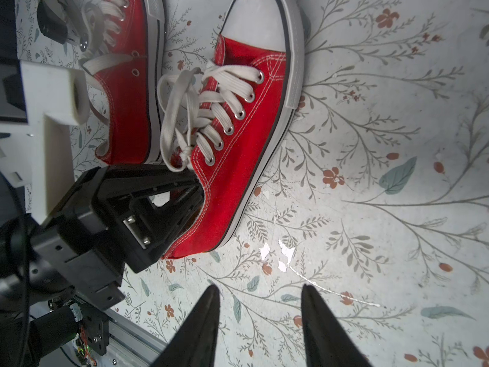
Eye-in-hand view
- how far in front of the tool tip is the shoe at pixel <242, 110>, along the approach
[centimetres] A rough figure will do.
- Approximately 11 centimetres
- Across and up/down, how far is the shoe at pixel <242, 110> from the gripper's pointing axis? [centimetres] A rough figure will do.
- 2 centimetres to the left; 6 centimetres up
